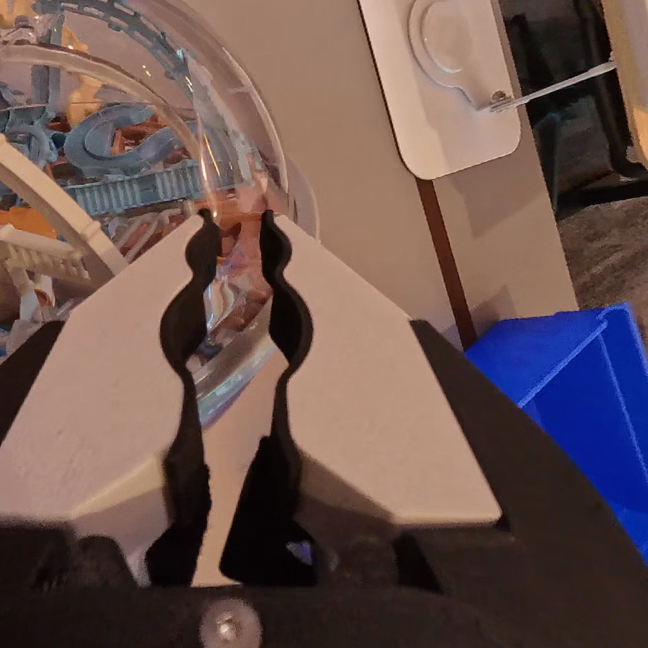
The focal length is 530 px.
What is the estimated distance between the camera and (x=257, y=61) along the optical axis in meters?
0.354

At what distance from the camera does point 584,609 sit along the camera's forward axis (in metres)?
0.064

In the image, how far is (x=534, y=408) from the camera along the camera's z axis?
54.7cm

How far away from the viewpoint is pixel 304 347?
0.091m

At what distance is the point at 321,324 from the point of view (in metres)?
0.095

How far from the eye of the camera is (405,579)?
68 mm

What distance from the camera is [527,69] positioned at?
178.9 cm

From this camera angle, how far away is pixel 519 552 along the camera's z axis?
0.068 metres

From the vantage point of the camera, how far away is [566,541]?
70 mm

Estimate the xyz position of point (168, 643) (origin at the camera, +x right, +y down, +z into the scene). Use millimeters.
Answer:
(-15, 29, 50)

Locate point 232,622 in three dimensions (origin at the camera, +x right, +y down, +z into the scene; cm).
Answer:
(-1.0, 2.9, 5.4)
